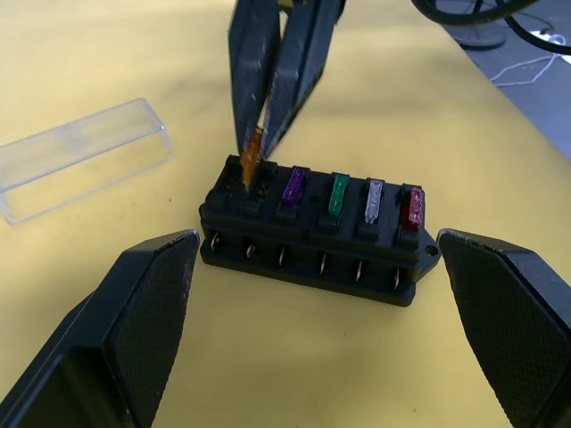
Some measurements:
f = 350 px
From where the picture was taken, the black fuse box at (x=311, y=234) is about 14.5 cm away.
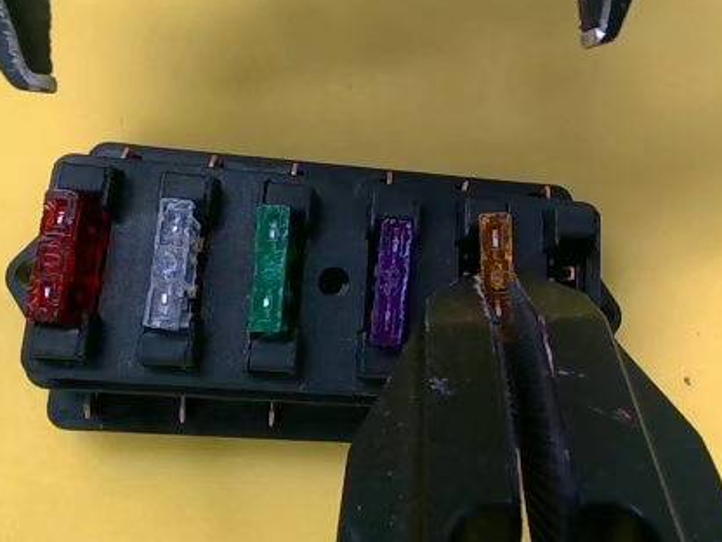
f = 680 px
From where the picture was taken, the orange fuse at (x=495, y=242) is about 10.0 cm away.
